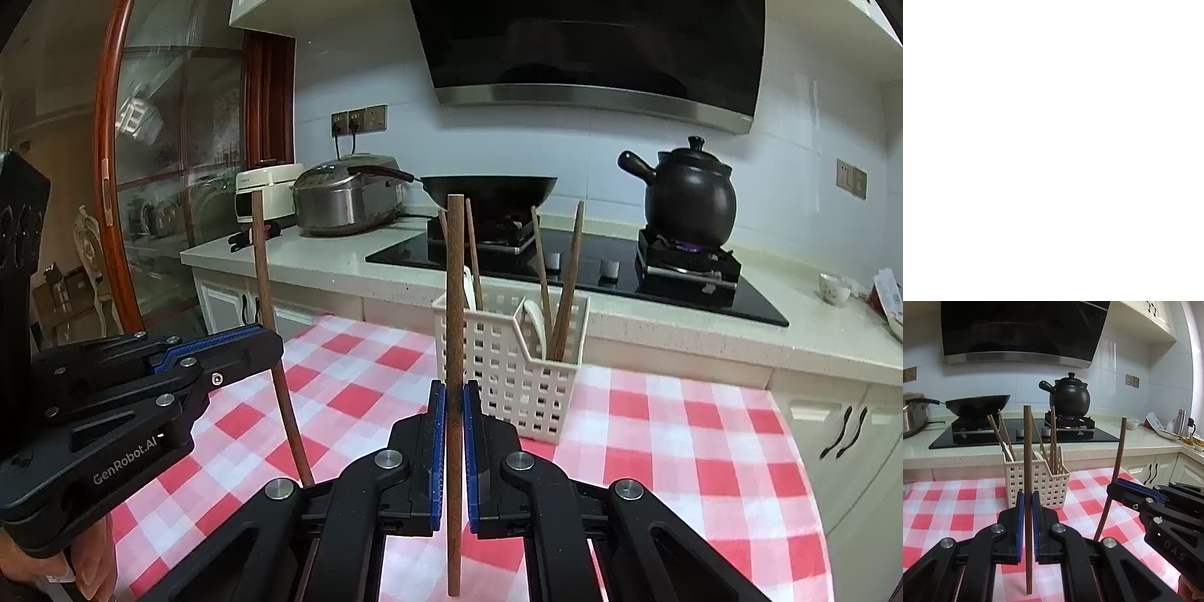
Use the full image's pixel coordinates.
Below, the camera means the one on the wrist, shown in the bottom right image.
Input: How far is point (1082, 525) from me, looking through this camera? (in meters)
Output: 0.356 meters.
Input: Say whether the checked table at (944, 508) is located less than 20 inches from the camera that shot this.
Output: Yes.
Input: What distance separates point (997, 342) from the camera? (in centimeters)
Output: 70.7 centimeters.
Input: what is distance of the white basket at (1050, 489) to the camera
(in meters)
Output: 0.369 meters.
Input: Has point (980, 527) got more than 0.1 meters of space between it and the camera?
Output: Yes.
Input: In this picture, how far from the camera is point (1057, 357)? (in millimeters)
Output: 883 millimeters.
